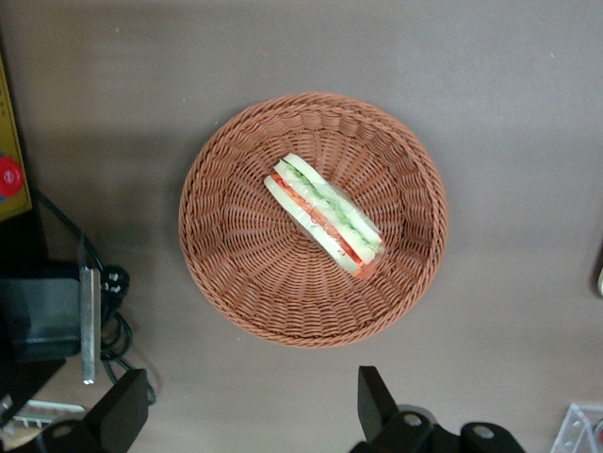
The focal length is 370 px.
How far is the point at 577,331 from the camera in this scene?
1.632 ft

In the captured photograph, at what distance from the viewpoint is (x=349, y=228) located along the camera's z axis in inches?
13.27

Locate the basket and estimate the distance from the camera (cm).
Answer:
[240, 279], 45.7 cm

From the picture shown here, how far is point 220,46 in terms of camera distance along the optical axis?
1.275ft

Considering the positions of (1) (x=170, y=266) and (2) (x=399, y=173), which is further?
(1) (x=170, y=266)

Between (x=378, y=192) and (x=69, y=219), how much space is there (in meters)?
0.382

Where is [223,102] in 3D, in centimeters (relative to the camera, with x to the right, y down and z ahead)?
(-9.0, -14.3, 40.7)

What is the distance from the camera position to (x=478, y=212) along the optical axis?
444mm

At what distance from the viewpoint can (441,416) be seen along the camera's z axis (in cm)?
55.1

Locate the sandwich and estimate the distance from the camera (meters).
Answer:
(325, 215), 0.347 meters

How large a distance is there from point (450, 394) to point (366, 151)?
0.381 m

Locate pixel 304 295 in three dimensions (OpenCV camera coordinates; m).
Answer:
(0.001, 0.083, 0.469)

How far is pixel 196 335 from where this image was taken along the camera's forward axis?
0.508m

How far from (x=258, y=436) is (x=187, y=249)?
1.134 ft

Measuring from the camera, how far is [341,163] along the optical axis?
1.344 feet

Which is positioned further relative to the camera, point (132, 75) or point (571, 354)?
point (571, 354)

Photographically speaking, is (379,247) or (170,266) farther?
(170,266)

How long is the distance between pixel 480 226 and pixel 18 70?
56.0 cm

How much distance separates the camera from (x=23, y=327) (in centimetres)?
41.8
